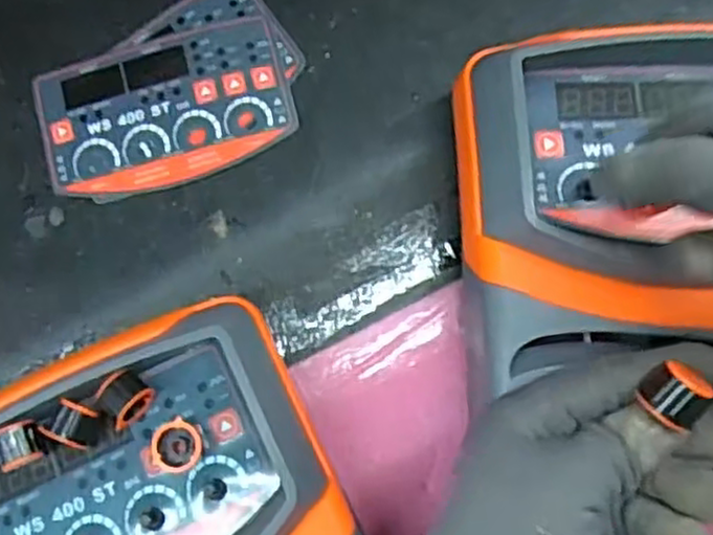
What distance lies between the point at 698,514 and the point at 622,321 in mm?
87

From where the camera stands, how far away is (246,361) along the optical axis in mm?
352

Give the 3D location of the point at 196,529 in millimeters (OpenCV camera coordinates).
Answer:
(-75, 122, 346)

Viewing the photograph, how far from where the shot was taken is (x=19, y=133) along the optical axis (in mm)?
454

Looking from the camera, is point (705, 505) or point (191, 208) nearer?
point (705, 505)

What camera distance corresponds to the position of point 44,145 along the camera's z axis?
45.3cm

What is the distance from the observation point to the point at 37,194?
1.479 ft

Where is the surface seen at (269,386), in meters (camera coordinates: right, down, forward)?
(-0.041, 0.057, 0.356)

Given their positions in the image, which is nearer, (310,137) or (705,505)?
(705,505)

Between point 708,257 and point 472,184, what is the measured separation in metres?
0.132

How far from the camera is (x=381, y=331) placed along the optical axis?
1.429 feet

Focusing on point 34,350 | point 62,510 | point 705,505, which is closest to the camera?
point 705,505

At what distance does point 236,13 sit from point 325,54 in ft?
0.200

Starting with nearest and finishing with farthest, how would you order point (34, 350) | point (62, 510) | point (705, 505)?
point (705, 505) < point (62, 510) < point (34, 350)

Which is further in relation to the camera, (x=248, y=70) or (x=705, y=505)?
(x=248, y=70)

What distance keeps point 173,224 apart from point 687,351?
0.281 metres

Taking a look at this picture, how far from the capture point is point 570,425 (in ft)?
1.007

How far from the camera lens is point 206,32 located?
45.8 centimetres

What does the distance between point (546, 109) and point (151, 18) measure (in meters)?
0.249

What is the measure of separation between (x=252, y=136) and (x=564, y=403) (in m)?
0.242

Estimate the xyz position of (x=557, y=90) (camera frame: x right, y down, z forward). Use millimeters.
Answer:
(98, -87, 385)

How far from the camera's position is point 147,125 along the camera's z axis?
451mm

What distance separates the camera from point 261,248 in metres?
0.447
